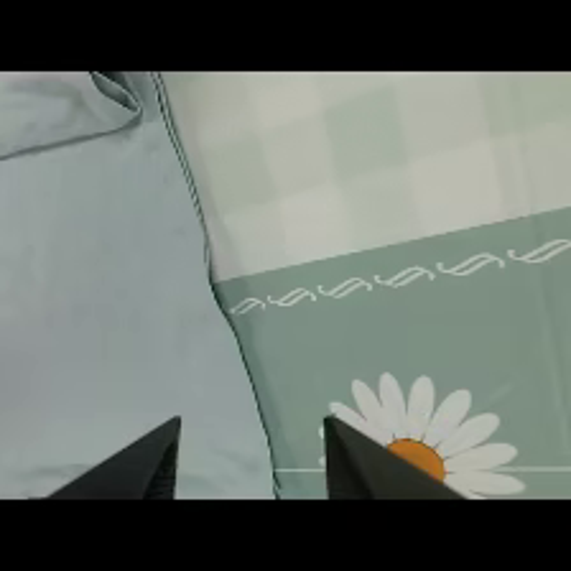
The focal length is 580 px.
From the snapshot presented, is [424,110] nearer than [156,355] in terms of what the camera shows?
Yes

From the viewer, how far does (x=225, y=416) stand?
0.407 m

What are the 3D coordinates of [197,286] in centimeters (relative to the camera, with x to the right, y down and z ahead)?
(-3.3, -2.1, 38.7)

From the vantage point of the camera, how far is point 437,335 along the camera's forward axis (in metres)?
0.322

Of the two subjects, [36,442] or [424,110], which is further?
[36,442]

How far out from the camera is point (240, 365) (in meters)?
0.389

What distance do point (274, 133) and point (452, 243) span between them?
11.6 cm

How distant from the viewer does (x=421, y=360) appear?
33.0 cm

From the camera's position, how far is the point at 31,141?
41.7cm

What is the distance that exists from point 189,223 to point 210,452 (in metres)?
0.165

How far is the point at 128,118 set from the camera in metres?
0.375

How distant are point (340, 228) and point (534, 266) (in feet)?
0.332

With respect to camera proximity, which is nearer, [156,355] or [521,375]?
[521,375]

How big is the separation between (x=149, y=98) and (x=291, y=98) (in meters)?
0.096

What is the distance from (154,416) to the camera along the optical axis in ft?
1.438

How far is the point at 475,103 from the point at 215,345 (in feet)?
0.694

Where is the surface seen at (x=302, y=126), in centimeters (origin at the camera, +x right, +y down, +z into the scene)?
(3.0, -10.7, 32.4)

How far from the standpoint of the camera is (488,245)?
29.7 centimetres

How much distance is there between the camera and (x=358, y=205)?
1.056ft

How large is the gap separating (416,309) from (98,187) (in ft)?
0.748

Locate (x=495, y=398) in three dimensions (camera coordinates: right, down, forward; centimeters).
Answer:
(13.4, 4.4, 31.7)
